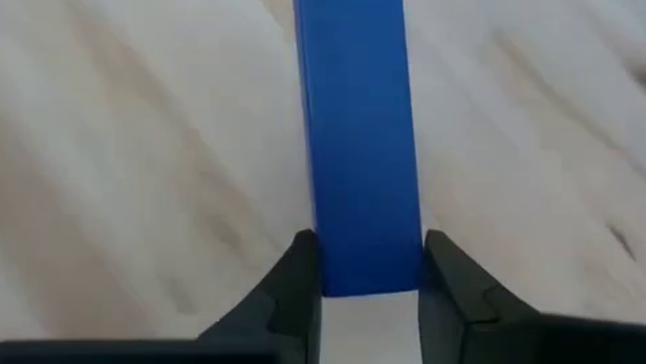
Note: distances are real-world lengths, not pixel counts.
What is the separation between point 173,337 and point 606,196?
142 millimetres

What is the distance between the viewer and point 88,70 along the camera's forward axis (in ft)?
0.474

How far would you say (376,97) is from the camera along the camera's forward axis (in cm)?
9.4

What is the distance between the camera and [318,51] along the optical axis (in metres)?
0.093

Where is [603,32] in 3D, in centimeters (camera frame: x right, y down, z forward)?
(8.4, -4.5, 13.3)

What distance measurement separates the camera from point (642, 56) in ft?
0.433

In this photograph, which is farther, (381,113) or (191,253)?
(191,253)

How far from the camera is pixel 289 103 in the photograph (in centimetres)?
13.9

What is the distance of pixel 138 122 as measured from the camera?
143 millimetres

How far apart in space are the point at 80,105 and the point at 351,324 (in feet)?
0.377

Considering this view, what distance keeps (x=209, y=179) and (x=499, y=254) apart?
0.094 meters

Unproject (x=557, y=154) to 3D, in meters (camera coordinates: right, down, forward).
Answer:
(0.071, -0.008, 0.134)

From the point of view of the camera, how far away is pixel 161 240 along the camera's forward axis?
0.467 feet

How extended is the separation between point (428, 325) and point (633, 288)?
0.101 meters

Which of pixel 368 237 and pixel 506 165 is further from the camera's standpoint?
pixel 506 165

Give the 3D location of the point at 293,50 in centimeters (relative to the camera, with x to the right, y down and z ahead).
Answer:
(-0.9, -4.2, 13.9)

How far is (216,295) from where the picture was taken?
141mm

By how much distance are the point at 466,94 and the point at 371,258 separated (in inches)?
2.76

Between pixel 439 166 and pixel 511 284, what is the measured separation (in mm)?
42

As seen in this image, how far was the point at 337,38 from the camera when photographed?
3.68 inches
